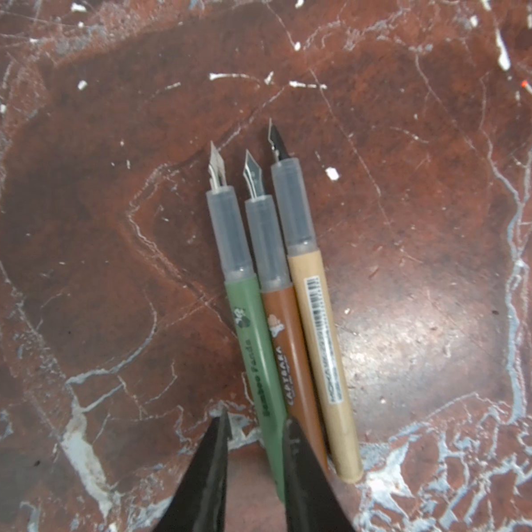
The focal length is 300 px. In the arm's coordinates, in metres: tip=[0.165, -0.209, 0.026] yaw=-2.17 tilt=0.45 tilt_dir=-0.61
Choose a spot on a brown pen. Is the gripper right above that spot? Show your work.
Brown pen: pixel (272, 268)
Going straight down, the gripper lands at: (251, 414)
Offset right in the image ≈ 0.007 m
Offset up in the image ≈ 0.050 m
Image right, in the arm's axes = (cos(yaw), sin(yaw)) = (cos(-2.17), sin(-2.17)) = (-0.564, -0.826)
Image up, in the arm's axes = (-sin(yaw), cos(yaw)) = (0.826, -0.564)
Move = offset right · image right + offset up · image up = 0.007 · (-0.564, -0.826) + 0.050 · (0.826, -0.564) = (0.037, -0.034) m
Target = tip + move = (0.165, -0.209) + (0.037, -0.034) = (0.202, -0.243) m
Distance to move = √(0.037² + (-0.034)²) = 0.050 m
Lined up (within 0.02 m)? 0.050 ≥ 0.02, so no
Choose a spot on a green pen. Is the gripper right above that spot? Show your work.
Green pen: pixel (236, 263)
Going straight down, the gripper lands at: (251, 414)
Offset right in the image ≈ -0.005 m
Offset up in the image ≈ 0.051 m
Image right, in the arm's axes = (cos(yaw), sin(yaw)) = (cos(-2.17), sin(-2.17)) = (-0.564, -0.826)
Image up, in the arm's axes = (-sin(yaw), cos(yaw)) = (0.826, -0.564)
Move = offset right · image right + offset up · image up = -0.005 · (-0.564, -0.826) + 0.051 · (0.826, -0.564) = (0.045, -0.025) m
Target = tip + move = (0.165, -0.209) + (0.045, -0.025) = (0.210, -0.234) m
Distance to move = √(0.045² + (-0.025)²) = 0.051 m
Lined up (within 0.02 m)? 0.051 ≥ 0.02, so no
